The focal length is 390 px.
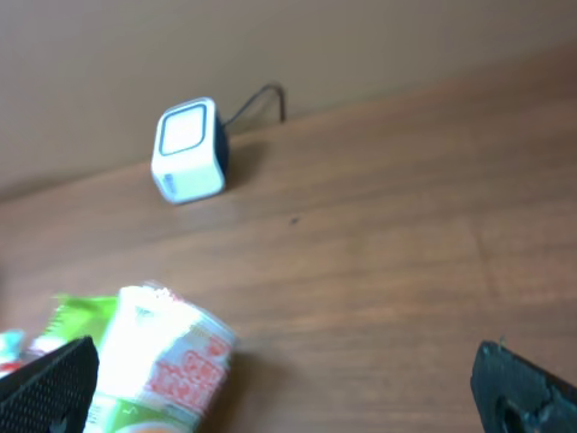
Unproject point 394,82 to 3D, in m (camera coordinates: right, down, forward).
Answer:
(0.157, -0.197, 0.573)

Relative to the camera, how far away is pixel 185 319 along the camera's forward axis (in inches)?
10.47

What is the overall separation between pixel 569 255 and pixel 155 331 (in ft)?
0.999

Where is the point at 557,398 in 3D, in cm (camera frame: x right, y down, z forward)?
(4.6, 3.1, 6.7)

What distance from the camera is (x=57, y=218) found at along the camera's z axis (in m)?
0.637

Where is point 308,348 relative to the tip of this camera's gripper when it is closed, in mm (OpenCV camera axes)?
(17, 69, 211)

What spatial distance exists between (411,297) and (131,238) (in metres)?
0.367

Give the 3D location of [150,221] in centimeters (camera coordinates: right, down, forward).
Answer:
(-18.7, 0.7, 53.0)

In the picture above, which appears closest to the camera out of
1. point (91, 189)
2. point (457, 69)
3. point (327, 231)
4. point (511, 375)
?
point (511, 375)

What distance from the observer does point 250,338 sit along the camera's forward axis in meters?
0.331

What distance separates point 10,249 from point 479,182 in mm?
674

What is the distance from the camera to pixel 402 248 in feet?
1.151

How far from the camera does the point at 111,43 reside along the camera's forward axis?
0.569 meters

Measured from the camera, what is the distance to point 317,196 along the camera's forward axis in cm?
44.9

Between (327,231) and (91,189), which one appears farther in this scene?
(91,189)

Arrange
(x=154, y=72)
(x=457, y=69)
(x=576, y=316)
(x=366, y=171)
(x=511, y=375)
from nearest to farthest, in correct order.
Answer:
1. (x=511, y=375)
2. (x=576, y=316)
3. (x=366, y=171)
4. (x=457, y=69)
5. (x=154, y=72)

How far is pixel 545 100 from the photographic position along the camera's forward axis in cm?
44.4

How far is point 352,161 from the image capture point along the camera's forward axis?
0.479m

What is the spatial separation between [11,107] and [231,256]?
52.4cm

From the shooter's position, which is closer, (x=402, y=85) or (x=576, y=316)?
(x=576, y=316)

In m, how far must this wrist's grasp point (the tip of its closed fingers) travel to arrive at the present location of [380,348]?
0.213

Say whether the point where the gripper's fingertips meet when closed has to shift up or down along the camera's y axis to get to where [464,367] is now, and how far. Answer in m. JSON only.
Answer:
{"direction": "down", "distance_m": 0.065}

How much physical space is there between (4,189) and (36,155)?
0.136 meters

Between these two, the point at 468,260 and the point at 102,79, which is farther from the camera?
the point at 102,79

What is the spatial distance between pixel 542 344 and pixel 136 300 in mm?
274

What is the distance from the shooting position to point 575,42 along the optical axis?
51.6 centimetres

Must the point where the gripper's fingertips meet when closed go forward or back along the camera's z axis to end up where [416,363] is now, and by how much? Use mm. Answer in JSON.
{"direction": "forward", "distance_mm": 174}
